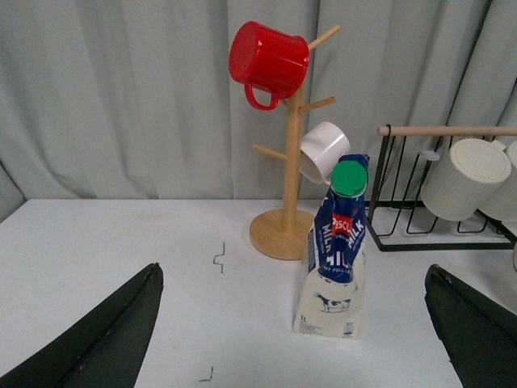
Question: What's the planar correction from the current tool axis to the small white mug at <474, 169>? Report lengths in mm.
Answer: right 265 millimeters / down 101 millimeters

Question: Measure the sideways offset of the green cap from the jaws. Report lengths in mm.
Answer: right 69 millimeters

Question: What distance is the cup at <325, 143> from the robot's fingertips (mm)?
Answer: 378 millimeters

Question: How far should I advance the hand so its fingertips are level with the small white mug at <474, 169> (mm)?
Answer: 292 millimeters

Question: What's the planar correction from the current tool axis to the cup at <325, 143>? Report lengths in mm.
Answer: right 87 millimeters / down 91 millimeters

